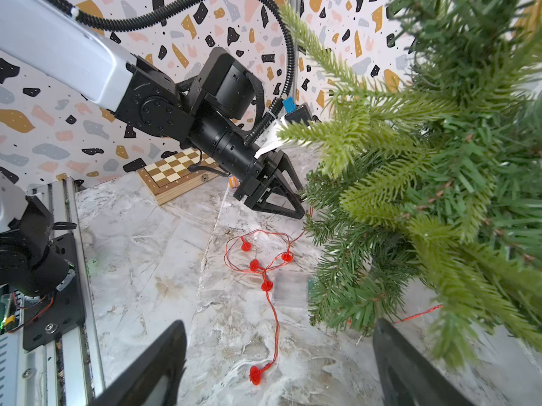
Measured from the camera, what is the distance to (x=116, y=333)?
0.354 m

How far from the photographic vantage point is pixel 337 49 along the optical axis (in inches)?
25.98

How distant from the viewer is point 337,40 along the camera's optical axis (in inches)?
25.52

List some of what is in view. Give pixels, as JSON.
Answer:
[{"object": "small clear rectangular box", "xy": [289, 288]}]

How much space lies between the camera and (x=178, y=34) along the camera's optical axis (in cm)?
59.4

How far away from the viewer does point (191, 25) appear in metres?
0.601

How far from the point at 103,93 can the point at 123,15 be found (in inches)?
17.22

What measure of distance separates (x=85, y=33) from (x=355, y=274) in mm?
338

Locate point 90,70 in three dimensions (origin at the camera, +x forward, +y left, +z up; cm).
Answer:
(22.5, 17.2, 11.8)

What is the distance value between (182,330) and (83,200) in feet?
2.018

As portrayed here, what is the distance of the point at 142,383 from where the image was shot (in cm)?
6.7

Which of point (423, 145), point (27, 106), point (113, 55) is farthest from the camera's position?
point (27, 106)

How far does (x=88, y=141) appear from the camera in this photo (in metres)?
0.603

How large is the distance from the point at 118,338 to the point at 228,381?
17.7 centimetres

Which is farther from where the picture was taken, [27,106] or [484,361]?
[27,106]

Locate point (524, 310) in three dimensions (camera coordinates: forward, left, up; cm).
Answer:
(11.3, -13.2, -5.2)

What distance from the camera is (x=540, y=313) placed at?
104 millimetres

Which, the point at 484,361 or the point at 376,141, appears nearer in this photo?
the point at 376,141
